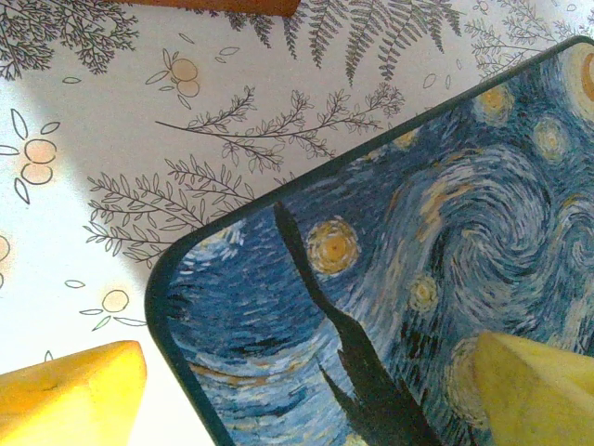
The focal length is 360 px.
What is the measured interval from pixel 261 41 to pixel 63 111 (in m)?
0.086

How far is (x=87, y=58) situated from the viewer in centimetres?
13.5

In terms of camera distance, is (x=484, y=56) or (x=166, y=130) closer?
(x=166, y=130)

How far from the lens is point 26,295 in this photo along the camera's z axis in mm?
120

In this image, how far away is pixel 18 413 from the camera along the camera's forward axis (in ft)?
0.199

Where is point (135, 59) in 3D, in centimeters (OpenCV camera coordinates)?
(-6.5, -6.4, 14.1)

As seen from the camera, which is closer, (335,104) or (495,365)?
(495,365)

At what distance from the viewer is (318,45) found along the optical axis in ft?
0.569

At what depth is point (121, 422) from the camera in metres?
0.083

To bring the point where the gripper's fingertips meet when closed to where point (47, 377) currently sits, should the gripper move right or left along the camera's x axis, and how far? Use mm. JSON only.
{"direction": "left", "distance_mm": 53}

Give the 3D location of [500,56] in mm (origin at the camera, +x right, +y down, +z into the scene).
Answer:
(124, -103, 221)

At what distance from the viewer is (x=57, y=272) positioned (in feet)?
0.408

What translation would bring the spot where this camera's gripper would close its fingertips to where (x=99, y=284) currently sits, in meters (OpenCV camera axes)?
(-0.074, -0.012, 0.035)

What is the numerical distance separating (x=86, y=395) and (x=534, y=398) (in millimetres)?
88

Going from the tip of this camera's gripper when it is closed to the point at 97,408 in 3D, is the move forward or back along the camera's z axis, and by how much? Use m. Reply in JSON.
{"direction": "back", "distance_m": 0.019}

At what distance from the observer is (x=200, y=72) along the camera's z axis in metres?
0.151

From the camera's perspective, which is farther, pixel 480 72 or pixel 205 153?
pixel 480 72

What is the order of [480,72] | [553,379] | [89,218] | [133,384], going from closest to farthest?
[553,379]
[133,384]
[89,218]
[480,72]

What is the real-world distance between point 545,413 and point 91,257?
13.7cm

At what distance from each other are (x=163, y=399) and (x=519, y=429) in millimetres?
114

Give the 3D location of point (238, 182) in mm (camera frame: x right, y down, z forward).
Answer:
(-26, -17, 151)

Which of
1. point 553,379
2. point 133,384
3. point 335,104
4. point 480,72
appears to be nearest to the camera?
point 553,379

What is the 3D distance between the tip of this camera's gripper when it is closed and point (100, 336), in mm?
80

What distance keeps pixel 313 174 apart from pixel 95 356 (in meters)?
0.112

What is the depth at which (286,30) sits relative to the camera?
0.551 ft

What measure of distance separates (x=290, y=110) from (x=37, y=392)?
0.135 m

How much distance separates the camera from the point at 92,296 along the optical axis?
127mm
